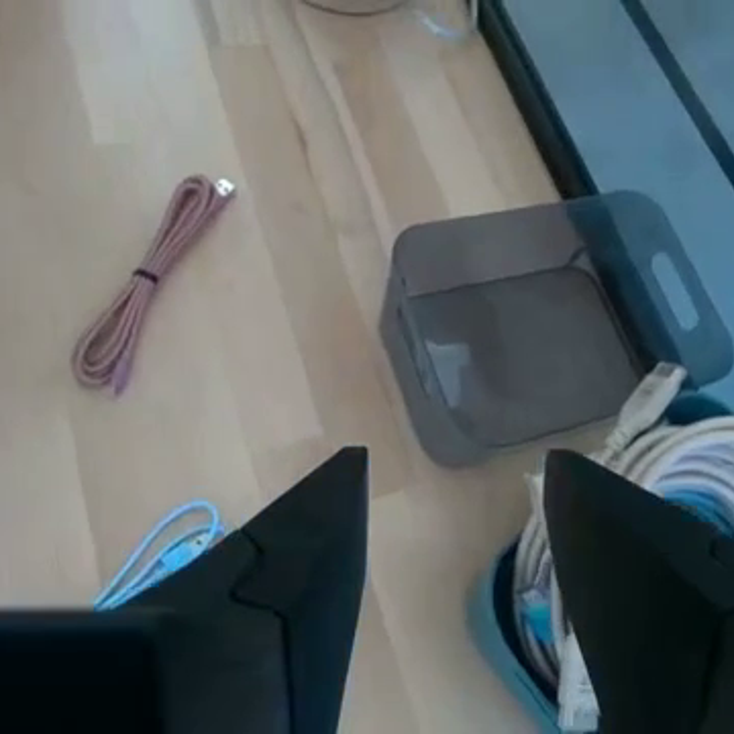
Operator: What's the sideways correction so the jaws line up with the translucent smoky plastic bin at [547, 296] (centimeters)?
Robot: right by 9.6cm
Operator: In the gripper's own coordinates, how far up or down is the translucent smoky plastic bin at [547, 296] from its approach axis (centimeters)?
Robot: down by 7.0cm
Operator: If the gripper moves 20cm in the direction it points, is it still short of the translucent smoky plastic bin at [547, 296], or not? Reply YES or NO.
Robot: YES
